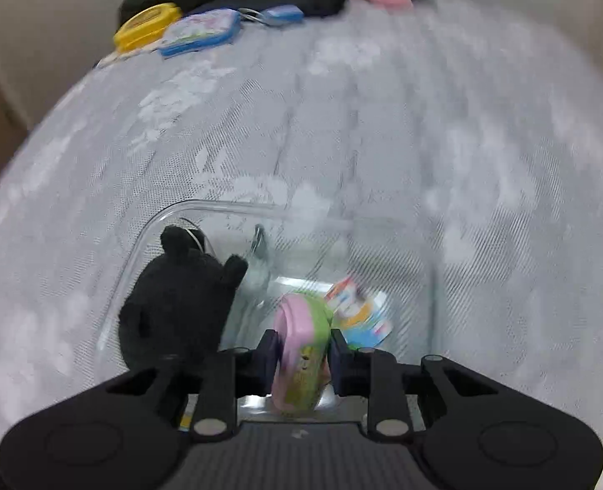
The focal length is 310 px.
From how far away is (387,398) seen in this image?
65mm

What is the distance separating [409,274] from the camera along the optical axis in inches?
8.62

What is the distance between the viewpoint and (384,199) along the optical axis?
0.837ft

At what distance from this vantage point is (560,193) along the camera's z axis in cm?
24.7

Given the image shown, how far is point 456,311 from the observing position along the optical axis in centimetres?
20.0

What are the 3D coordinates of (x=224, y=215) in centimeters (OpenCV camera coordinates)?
(-6.6, -2.6, 25.8)

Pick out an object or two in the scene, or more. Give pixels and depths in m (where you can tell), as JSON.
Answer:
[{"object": "clear glass container", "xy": [154, 229]}, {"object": "pink-and-green oval case", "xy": [300, 350], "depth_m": 0.119}]

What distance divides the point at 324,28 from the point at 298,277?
490mm

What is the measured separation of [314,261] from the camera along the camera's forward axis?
231 mm

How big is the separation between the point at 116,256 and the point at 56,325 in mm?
92

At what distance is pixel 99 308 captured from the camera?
0.726 feet

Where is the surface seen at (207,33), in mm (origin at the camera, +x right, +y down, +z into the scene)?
(-168, -386, 448)

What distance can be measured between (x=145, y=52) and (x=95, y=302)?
57.4 centimetres

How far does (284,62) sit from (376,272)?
1.140 feet

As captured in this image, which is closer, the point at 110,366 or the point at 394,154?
the point at 110,366

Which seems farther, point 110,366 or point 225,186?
point 225,186

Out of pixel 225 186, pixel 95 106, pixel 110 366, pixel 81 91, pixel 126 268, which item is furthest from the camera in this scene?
pixel 81 91

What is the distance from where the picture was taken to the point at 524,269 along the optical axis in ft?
0.688
